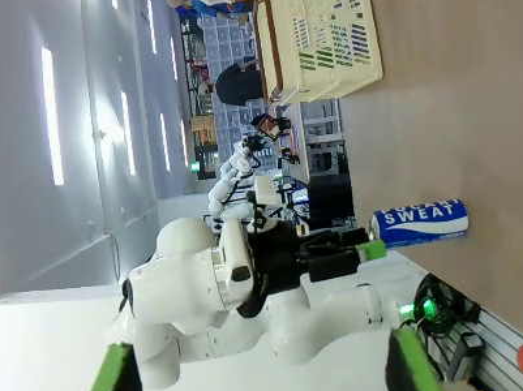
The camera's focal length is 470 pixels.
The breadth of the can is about 5.0cm.
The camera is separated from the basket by 80.8cm.
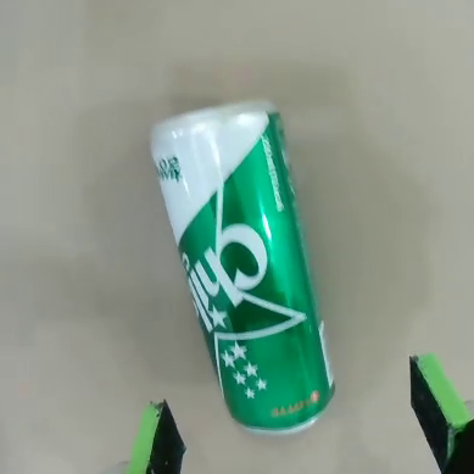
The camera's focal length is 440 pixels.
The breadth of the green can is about 4.6cm.
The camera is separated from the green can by 16.3cm.
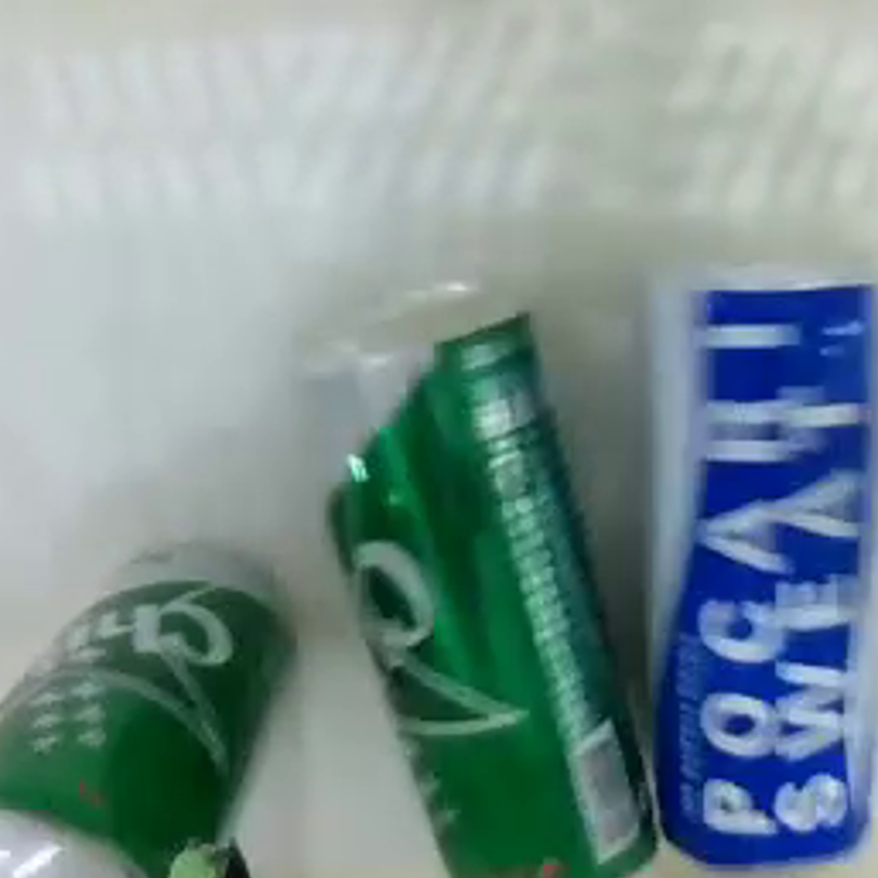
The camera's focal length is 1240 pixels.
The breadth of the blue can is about 4.0cm.
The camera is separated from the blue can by 22.1cm.
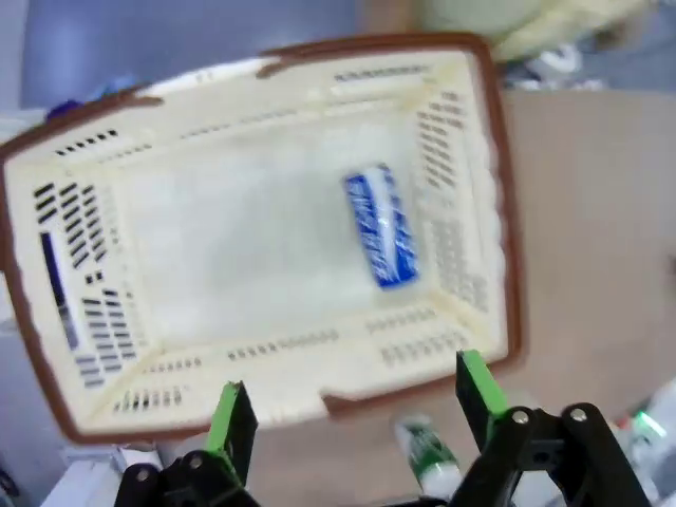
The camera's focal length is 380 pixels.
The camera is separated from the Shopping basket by 24.2cm.
